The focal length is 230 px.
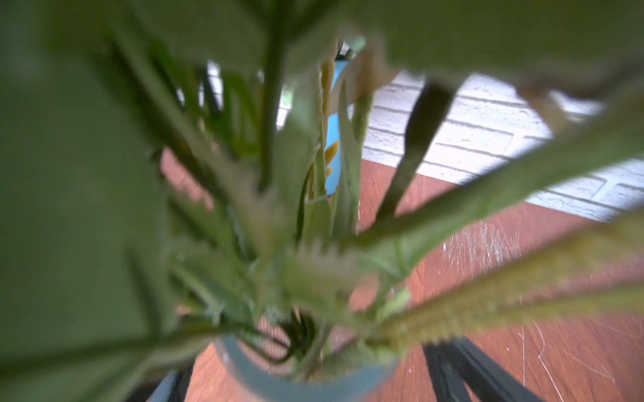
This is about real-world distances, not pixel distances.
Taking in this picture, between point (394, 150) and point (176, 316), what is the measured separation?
551mm

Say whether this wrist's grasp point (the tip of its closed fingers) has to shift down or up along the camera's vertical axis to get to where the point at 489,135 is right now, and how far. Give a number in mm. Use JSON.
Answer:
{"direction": "up", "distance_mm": 166}

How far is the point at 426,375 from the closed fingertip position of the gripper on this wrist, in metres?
0.214

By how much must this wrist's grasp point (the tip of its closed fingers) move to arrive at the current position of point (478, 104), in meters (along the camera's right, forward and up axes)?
(0.332, 0.344, 0.218)

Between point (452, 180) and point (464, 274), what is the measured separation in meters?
0.271

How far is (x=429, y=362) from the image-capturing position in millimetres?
91

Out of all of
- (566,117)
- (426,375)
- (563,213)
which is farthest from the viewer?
(563,213)

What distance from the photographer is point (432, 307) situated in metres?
0.065

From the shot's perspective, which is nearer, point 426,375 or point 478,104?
point 426,375

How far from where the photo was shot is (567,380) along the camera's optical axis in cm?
23.1

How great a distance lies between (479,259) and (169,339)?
40.8 cm

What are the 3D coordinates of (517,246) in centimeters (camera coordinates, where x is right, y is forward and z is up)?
(33.7, 36.3, -7.7)

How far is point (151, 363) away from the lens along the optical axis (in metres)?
0.064

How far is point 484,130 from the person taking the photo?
1.494 feet

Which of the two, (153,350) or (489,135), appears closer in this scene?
(153,350)

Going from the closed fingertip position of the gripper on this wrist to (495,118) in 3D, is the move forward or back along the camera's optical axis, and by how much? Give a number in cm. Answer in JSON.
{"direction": "forward", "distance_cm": 34.5}

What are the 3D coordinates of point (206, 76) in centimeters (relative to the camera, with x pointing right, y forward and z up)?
(-2.6, 5.9, 2.9)

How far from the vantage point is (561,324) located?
10.76 inches

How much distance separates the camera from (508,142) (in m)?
0.448

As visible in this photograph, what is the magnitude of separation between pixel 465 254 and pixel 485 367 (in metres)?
0.339

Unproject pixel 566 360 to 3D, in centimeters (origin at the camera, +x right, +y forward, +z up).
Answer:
(27.8, 24.4, -16.6)

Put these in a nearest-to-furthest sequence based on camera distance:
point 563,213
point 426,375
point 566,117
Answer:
point 566,117, point 426,375, point 563,213

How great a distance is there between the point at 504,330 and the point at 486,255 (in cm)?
11.3

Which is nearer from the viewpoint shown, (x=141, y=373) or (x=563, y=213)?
(x=141, y=373)

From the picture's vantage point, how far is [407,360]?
0.235 meters

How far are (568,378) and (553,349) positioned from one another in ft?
0.085

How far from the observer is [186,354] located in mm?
82
